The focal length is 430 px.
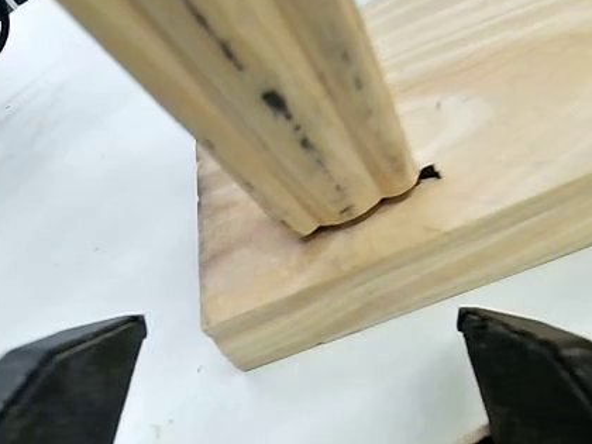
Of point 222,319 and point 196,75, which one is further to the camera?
point 222,319

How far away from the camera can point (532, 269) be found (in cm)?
11.0

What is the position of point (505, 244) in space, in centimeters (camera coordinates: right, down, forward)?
(5.3, 0.6, 10.6)

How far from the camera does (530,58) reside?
5.13 inches

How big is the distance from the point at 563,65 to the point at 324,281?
89 mm

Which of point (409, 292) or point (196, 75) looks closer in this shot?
point (196, 75)

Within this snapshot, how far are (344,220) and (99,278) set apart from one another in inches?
4.63

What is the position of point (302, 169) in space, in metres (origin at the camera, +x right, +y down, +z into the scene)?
(0.002, -0.012, 0.103)

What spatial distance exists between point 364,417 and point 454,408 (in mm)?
22

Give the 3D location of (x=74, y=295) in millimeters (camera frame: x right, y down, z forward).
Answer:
(-93, 31, 181)

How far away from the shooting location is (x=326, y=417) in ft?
0.334

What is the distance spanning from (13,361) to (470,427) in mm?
90

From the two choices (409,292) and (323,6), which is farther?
(409,292)

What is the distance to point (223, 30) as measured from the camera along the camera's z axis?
0.081m

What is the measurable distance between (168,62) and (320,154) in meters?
0.036

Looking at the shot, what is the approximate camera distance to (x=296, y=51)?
8.7 centimetres

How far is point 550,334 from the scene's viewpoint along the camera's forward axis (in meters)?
0.069

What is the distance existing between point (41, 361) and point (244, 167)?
0.056m

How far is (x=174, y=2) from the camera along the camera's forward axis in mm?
78

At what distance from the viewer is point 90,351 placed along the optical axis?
0.251 ft

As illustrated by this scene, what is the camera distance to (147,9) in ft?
0.256
